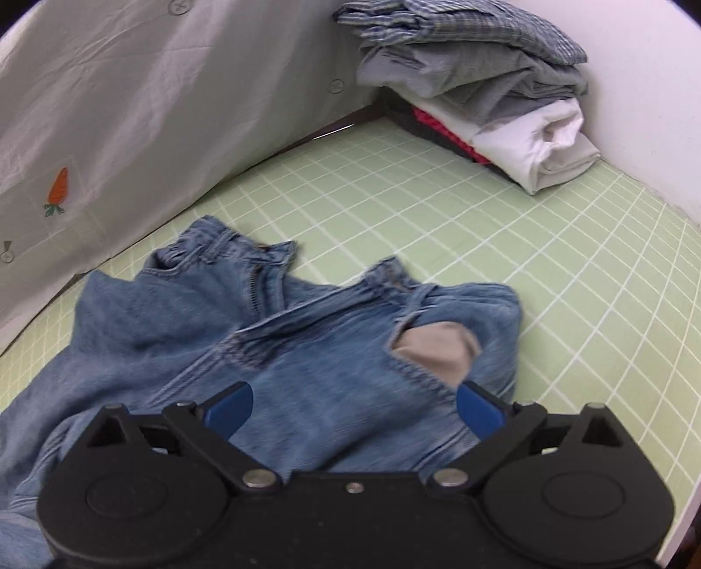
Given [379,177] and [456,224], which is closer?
[456,224]

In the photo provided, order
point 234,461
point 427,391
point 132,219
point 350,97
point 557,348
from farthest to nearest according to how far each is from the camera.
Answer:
1. point 350,97
2. point 132,219
3. point 557,348
4. point 427,391
5. point 234,461

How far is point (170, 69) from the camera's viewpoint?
246mm

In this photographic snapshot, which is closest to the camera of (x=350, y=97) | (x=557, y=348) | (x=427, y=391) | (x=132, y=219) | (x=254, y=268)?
(x=427, y=391)

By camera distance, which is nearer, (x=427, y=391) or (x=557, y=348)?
(x=427, y=391)

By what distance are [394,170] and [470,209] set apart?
12.3cm

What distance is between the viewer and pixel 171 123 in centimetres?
29.8

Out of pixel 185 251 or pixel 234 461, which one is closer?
pixel 234 461

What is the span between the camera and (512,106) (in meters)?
0.305

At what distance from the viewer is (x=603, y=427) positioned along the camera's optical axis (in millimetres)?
67

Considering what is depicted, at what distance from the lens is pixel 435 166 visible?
1.327 feet

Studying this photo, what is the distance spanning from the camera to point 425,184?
380 millimetres

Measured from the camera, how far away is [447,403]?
0.180m

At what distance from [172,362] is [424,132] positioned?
44.3cm

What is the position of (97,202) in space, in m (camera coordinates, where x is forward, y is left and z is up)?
(0.304, 0.331, 0.132)

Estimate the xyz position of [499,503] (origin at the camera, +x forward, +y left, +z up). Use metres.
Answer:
(0.046, -0.025, -0.035)

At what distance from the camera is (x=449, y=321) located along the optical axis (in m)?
0.211

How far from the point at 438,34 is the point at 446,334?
0.852 ft

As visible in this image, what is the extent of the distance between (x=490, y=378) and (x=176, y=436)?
16.6cm

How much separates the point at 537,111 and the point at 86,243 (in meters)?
0.611

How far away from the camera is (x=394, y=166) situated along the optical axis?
41.3 centimetres

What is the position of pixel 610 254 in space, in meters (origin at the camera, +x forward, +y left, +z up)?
(0.282, -0.284, 0.057)

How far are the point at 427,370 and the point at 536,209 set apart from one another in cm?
26.9
